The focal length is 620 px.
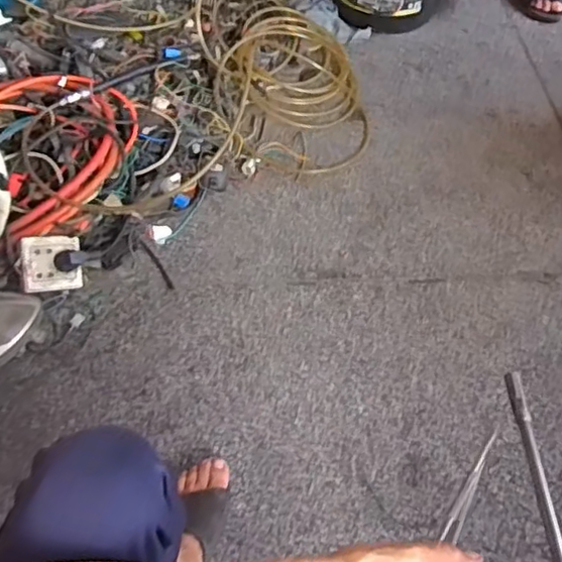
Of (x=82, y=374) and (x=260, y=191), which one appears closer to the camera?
(x=82, y=374)

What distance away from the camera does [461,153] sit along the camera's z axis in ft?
3.97

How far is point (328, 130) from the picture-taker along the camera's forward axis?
1251 mm

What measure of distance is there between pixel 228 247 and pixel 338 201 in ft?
0.73

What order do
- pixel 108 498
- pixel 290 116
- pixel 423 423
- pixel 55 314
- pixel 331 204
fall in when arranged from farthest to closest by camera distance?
pixel 290 116 > pixel 331 204 > pixel 55 314 > pixel 423 423 > pixel 108 498

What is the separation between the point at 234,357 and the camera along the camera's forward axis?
99.7 cm

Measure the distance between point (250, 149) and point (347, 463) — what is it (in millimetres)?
619

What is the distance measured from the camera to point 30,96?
1.21m

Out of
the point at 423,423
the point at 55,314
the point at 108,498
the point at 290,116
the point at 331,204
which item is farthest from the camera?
the point at 290,116

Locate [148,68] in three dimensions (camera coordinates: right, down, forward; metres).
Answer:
(-0.267, -0.435, 1.260)

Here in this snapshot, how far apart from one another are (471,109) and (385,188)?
12.13 inches

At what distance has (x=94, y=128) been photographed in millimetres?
1120

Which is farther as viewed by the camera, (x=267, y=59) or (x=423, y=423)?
(x=267, y=59)

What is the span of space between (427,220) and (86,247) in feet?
1.91

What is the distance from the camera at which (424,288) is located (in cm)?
104.0

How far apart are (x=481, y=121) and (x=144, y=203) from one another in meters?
0.70

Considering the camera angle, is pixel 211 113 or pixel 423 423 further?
pixel 211 113

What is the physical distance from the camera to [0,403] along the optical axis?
3.226 feet

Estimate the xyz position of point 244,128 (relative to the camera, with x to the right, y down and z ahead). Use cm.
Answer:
(-7.2, -31.0, 124.8)

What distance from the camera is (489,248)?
107.6cm

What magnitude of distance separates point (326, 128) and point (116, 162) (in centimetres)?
42.3

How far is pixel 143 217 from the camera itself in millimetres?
1107

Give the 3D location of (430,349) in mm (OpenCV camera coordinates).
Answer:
(237, 106, 983)
